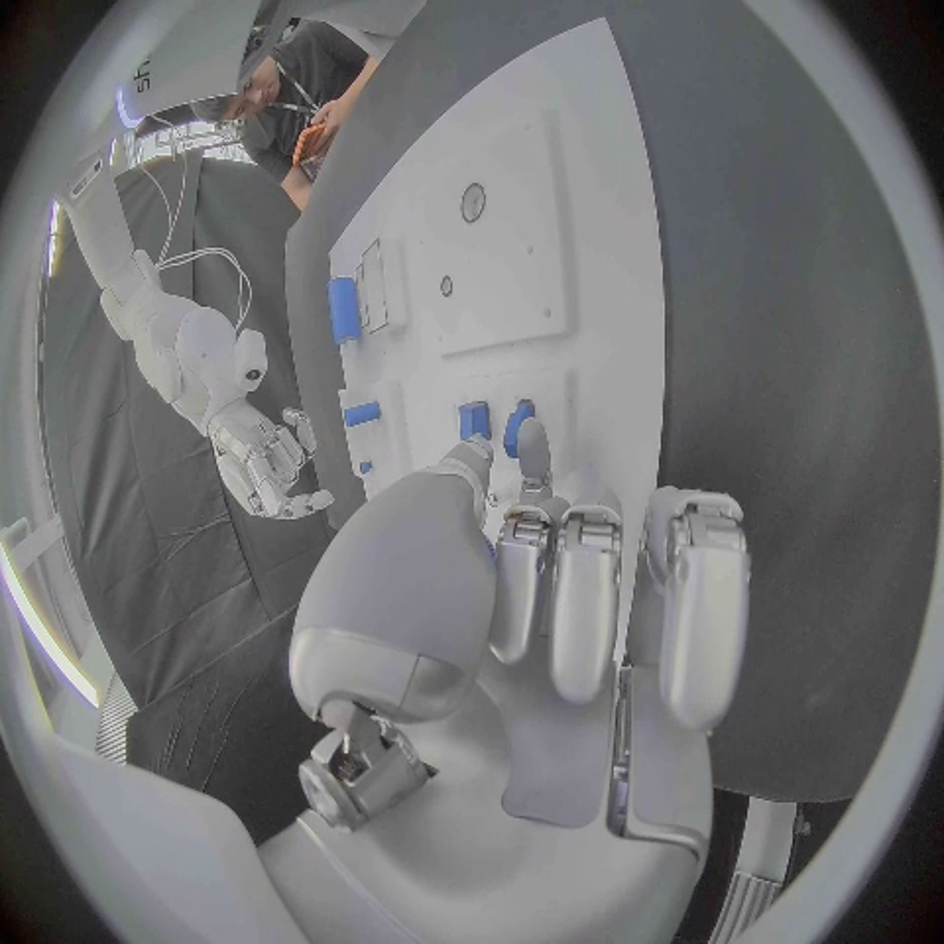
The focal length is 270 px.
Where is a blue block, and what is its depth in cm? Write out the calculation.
Location: (343, 294)
Opposite edges: (340, 277), (347, 338)
Size in the image = sqrt((347 - 340)**2 + (338 - 277)**2) = 61 px
Real size ~ 6.1 cm
Depth = focal length * real size / size in the image = 270 * 6.1 / 61 = 27.0 cm
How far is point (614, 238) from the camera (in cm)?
10.5
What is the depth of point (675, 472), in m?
0.12
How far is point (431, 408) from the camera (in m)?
0.23
